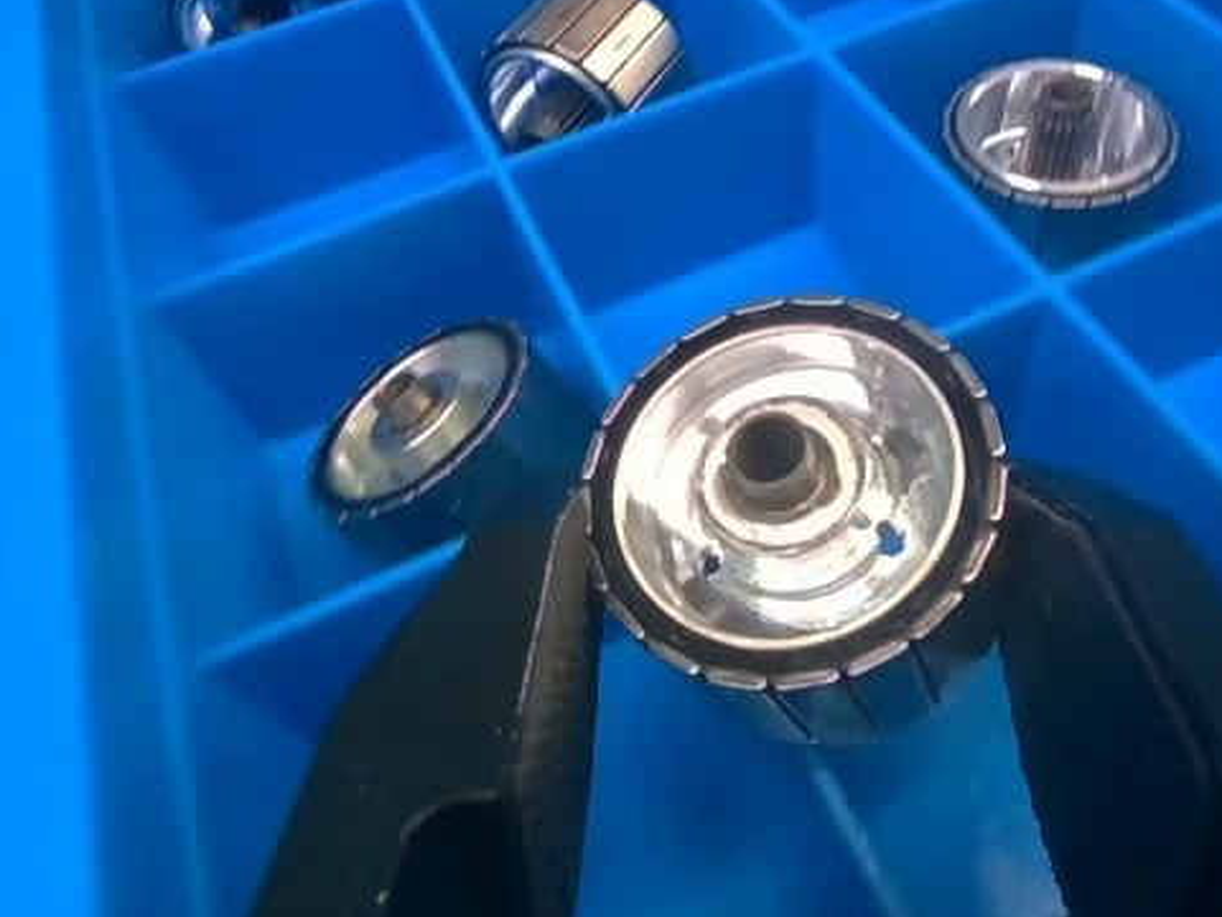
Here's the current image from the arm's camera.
Q1. will need to grip the unmarked metal roller at pixel (x=795, y=480), how wide is it
Measure in centimetres.
A1. Around 4.0 centimeters, I'd say.

